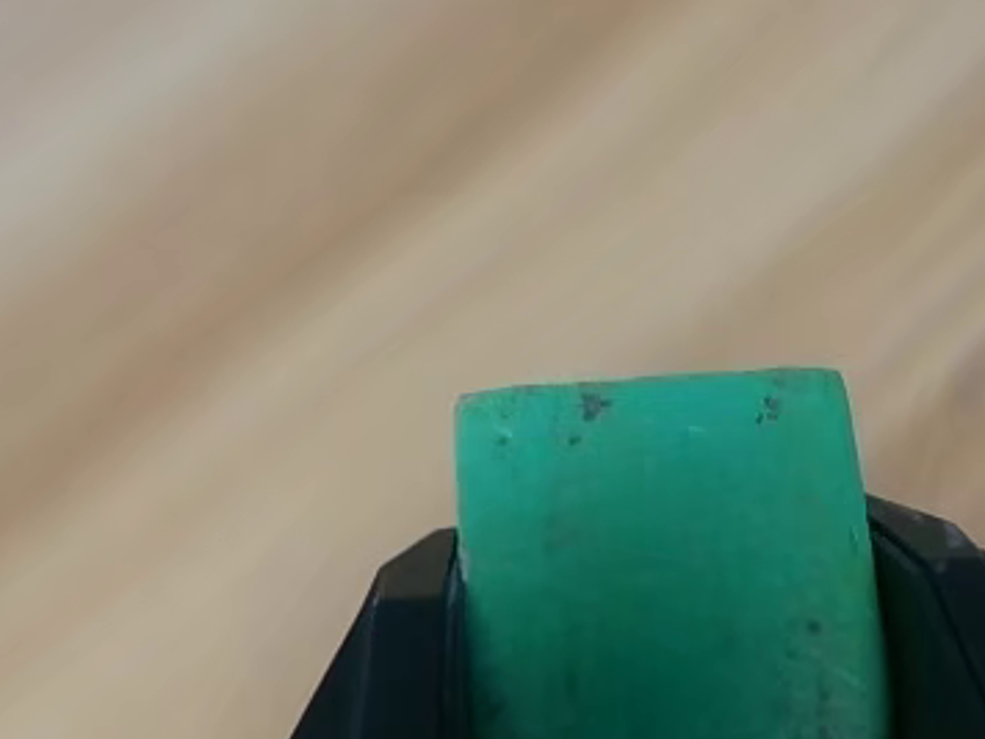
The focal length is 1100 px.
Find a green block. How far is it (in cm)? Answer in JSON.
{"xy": [662, 532], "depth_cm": 10.4}
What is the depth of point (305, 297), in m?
0.211
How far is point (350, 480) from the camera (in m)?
0.194
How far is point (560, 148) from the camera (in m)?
0.216
